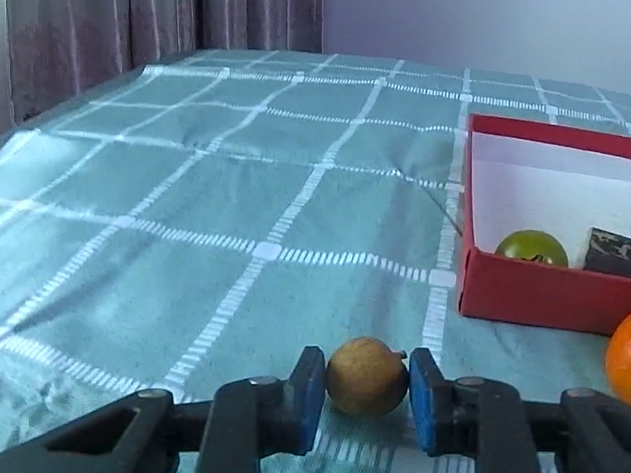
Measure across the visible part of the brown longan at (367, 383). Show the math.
Real size ≈ 2.4 cm
Edges: (367, 337), (367, 417)
Size in the image = 417 − 337 = 80 px
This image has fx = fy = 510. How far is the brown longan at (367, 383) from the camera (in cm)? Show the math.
Depth = focal length × real size / size in the image = 510 × 2.4 / 80 = 15.3 cm
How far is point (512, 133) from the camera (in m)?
0.351
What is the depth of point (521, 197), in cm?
31.3
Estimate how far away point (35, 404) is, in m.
0.149
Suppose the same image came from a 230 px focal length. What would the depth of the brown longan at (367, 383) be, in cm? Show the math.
Depth = focal length × real size / size in the image = 230 × 2.4 / 80 = 6.9 cm
